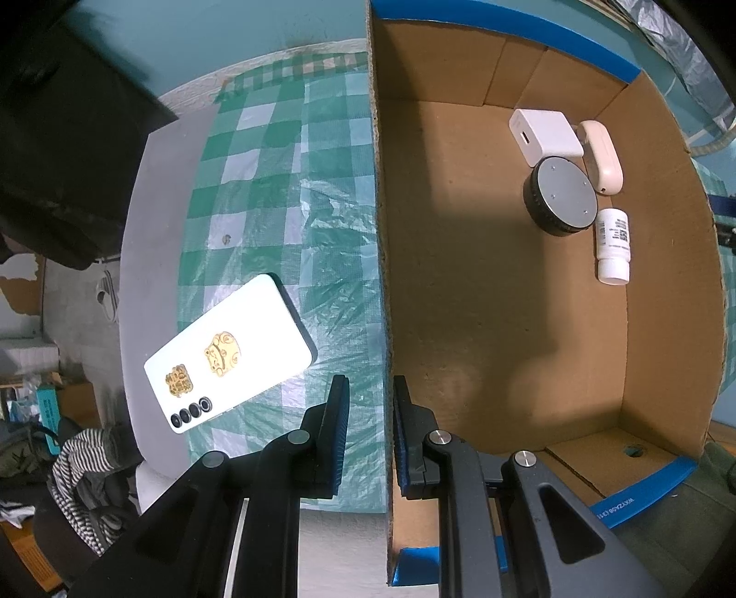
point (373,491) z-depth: 187 mm
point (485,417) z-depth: 180 mm
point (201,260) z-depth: 202 mm
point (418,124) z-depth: 190 mm
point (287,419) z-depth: 193 mm
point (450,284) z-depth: 185 mm
